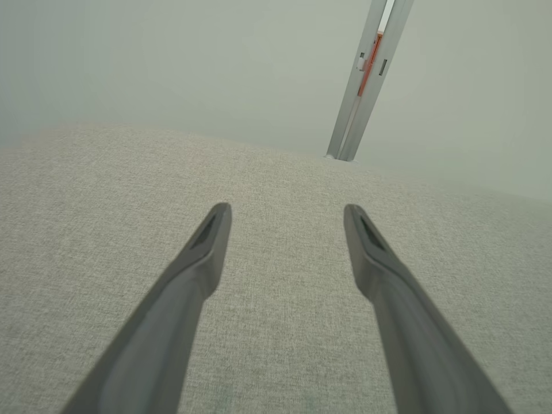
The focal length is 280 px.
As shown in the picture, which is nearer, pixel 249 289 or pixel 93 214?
pixel 249 289

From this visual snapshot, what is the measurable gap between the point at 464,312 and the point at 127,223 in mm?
299

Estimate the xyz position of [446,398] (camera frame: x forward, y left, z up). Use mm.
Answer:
(50, -31, -35)

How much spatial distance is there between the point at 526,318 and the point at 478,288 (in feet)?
0.142

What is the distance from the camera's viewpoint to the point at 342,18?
1.907ft

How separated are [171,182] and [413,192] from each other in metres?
0.319

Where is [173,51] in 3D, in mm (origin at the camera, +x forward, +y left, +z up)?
(636, 237, 363)

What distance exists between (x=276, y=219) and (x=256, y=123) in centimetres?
50.2

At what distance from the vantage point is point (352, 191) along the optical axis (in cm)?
35.7

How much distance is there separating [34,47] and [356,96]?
787 millimetres

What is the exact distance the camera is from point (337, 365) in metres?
0.184

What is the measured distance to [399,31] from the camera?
1.923ft

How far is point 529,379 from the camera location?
19.7cm

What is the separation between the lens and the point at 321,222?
291 mm

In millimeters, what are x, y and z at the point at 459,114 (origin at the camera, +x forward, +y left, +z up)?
(679, -458, 232)

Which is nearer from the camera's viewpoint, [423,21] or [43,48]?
[423,21]

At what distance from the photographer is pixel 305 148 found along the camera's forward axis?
0.758 m

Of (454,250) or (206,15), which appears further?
(206,15)

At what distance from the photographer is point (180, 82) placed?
2.213 ft

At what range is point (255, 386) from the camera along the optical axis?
0.169 meters

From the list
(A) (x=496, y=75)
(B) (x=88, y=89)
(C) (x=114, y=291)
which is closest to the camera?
(C) (x=114, y=291)

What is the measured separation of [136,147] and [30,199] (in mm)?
138

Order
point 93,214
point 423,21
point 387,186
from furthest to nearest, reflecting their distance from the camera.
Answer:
point 423,21
point 387,186
point 93,214
